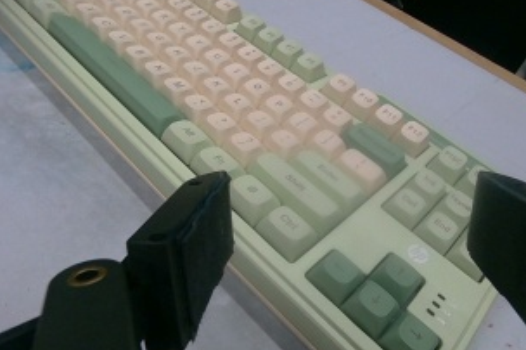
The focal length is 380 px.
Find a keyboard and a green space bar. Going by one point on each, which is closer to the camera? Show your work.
Keyboard: pixel (208, 94), depth ≈ 21.3 cm
Green space bar: pixel (149, 106), depth ≈ 19.2 cm
Depths: 19.2 < 21.3
Answer: green space bar
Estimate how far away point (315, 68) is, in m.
0.246
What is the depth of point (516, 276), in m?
0.084
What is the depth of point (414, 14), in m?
1.848
